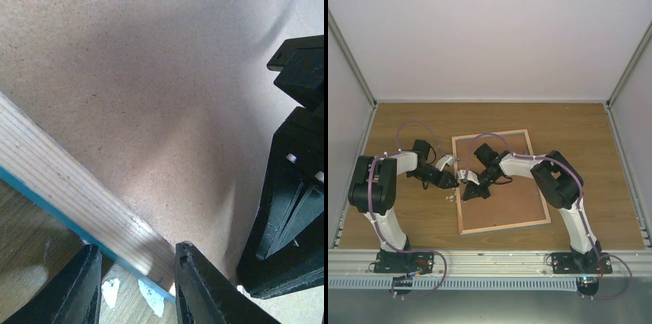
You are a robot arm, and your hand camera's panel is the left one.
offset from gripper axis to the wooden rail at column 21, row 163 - 0.03 m to the left, then 0.04 m up.
